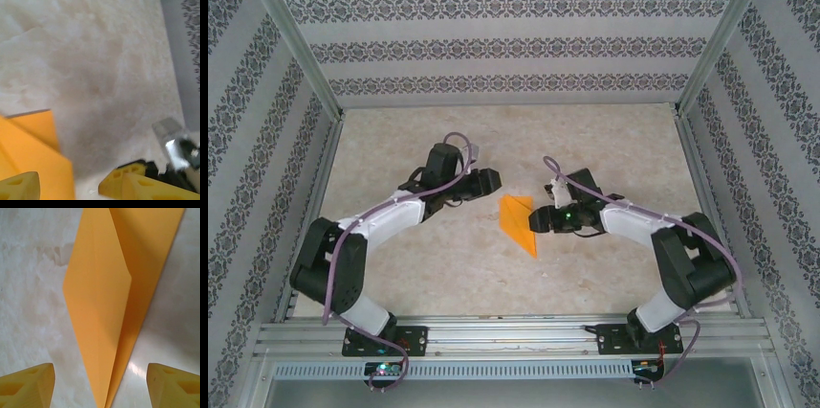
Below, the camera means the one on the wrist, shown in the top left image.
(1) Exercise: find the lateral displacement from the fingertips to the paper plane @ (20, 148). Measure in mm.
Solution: 63 millimetres to the left, more or less.
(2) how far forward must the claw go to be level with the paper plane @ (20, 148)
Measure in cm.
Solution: Close to 10.4 centimetres.
